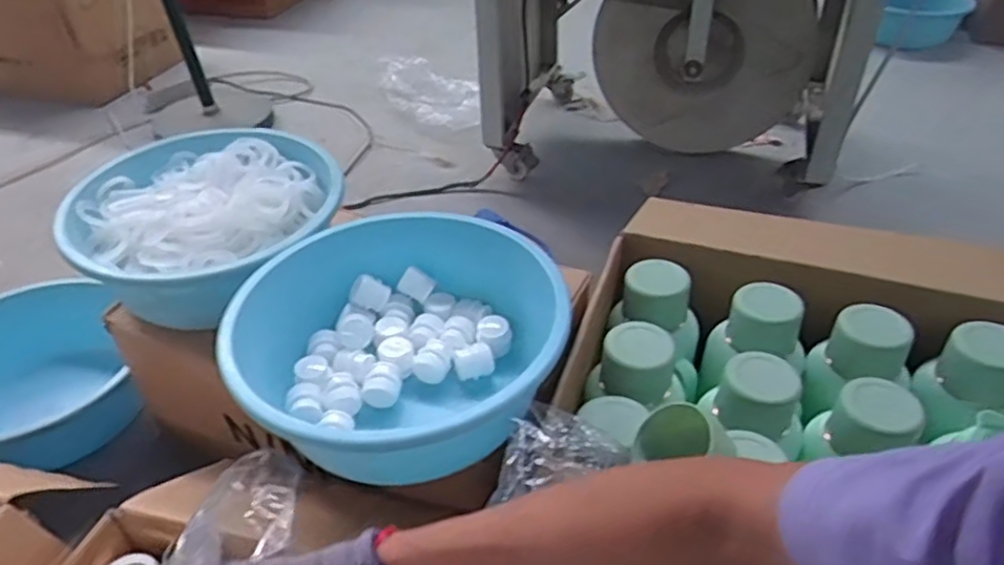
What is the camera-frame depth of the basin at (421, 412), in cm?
80.4
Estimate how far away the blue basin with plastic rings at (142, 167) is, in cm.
97.1
